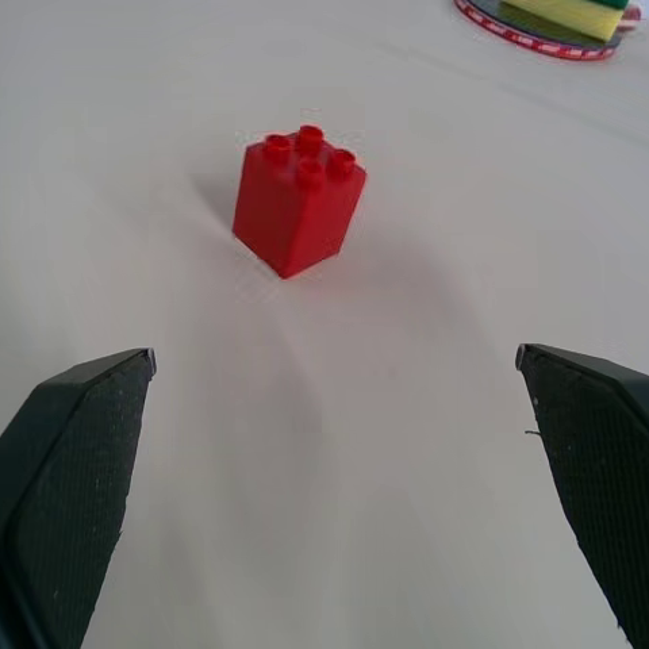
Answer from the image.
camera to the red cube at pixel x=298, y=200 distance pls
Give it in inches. ~6.9 inches
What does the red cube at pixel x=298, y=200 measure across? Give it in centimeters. ~4.4 centimeters
